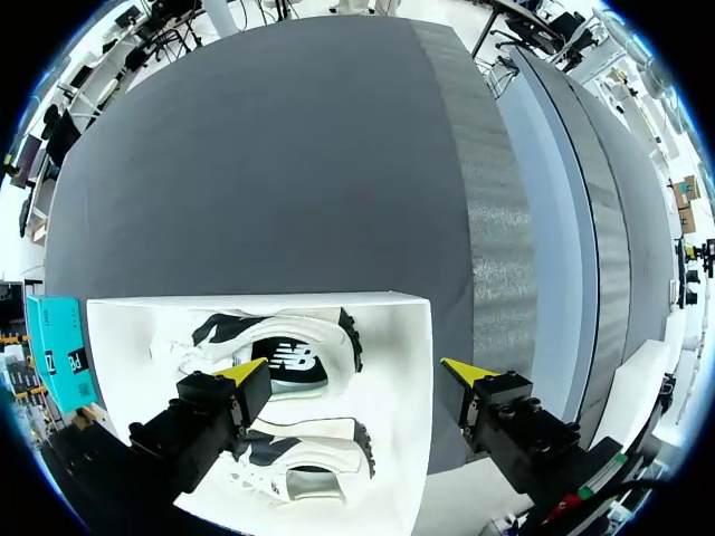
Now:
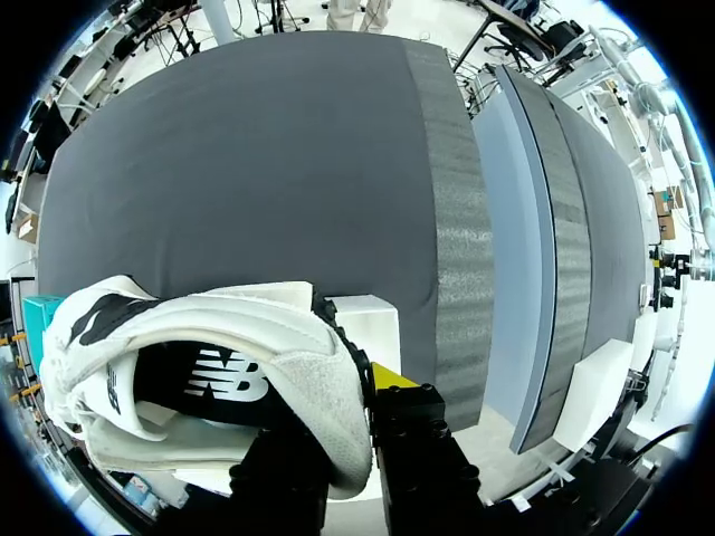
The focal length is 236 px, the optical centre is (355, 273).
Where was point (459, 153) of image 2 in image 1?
[485, 126]
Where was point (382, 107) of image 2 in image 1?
[394, 80]
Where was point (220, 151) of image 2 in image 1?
[217, 133]
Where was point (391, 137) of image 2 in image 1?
[407, 108]
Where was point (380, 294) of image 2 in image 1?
[401, 288]
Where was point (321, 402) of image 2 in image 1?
moved
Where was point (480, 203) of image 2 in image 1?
[515, 181]
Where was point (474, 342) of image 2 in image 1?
[515, 349]
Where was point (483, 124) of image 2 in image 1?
[506, 105]
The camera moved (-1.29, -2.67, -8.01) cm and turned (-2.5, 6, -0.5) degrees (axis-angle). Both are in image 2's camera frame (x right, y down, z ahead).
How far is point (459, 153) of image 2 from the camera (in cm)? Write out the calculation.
In image 1: (485, 126)
Lens distortion: too large to triangulate
Depth by eye ≈ 39.5 cm
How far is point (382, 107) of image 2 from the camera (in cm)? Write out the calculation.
In image 1: (394, 80)
Lens distortion: too large to triangulate
Depth by eye ≈ 37.5 cm
